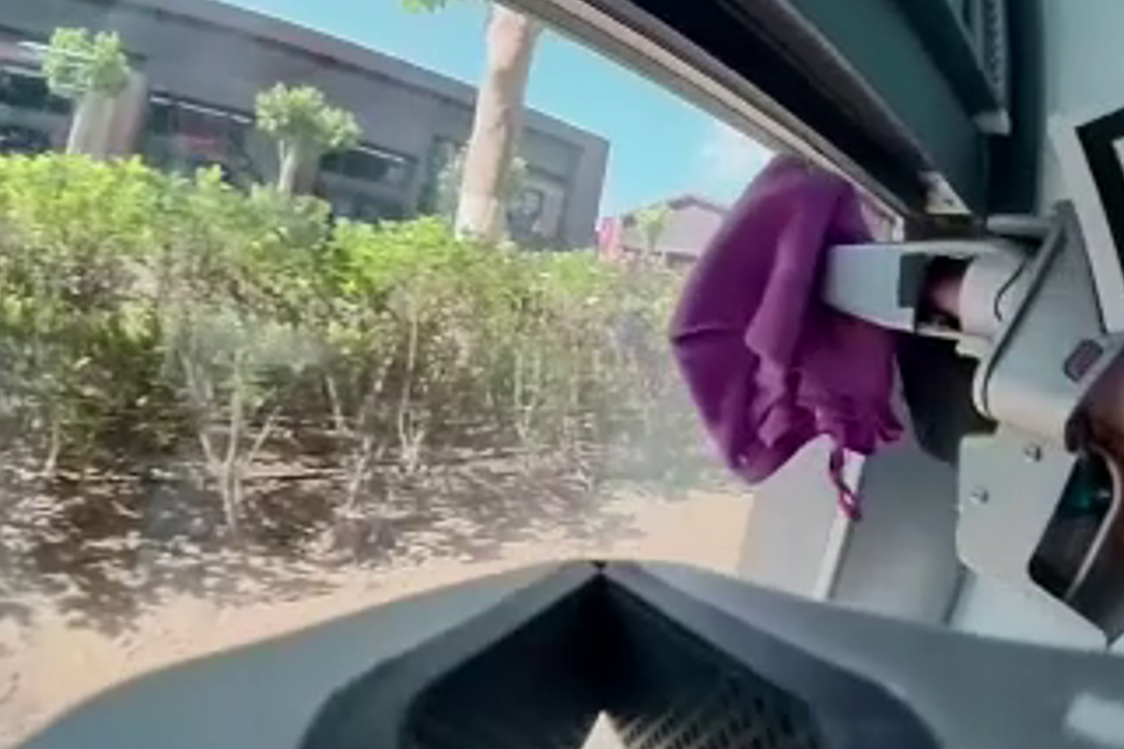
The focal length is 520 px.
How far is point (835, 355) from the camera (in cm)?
21.6
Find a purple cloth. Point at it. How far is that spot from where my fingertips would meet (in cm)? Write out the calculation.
Where the fingertips would meet: pixel (628, 544), depth ≈ 11.0 cm
Purple cloth: pixel (782, 372), depth ≈ 21.9 cm
Ahead = object depth − fingertip depth = 21.9 − 11.0 = 10.9 cm
Right of the fingertips ≈ 7.4 cm
Down from the fingertips ≈ -2.3 cm
Total distance = √(ahead² + right² + down²) = √(10.9² + 7.4² + (-2.3)²) = 13.4 cm
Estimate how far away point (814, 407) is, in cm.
22.1
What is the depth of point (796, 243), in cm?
21.6
